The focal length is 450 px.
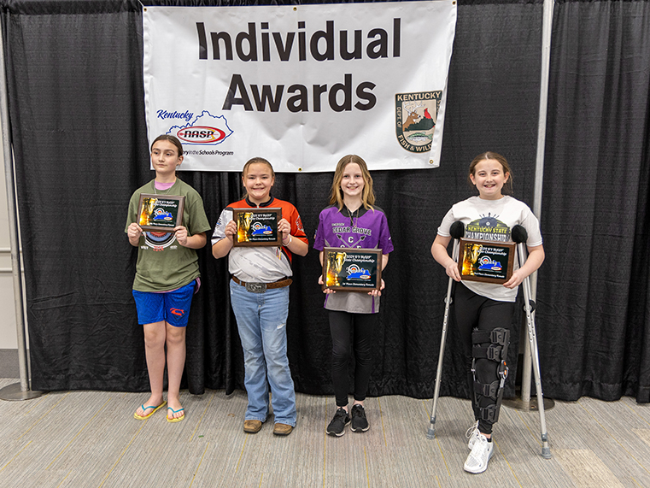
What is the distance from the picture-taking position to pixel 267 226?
2453mm

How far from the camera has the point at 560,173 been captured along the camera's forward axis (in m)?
2.84

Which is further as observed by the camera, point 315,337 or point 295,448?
point 315,337

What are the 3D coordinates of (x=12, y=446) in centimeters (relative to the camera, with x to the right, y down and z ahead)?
(-176, 114, 252)

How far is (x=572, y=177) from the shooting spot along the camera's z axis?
112 inches

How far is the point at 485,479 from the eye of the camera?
2.23m

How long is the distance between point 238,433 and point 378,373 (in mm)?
1013

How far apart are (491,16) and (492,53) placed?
22 centimetres

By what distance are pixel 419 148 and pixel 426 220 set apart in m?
0.46

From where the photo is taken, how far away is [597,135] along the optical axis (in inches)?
110

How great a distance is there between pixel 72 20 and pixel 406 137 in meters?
2.29

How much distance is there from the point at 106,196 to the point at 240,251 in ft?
3.75

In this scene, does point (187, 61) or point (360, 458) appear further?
point (187, 61)

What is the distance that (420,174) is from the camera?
289 cm

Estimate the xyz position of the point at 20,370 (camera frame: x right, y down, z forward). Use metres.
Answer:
(-2.13, 0.88, 3.13)

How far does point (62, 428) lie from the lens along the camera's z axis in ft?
8.88

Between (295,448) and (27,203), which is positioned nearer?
(295,448)

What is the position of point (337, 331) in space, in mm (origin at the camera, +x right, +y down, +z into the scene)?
(72, 492, 2525)

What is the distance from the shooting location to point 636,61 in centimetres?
274

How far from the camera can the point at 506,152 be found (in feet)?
9.33

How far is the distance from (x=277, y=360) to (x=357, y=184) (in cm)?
111
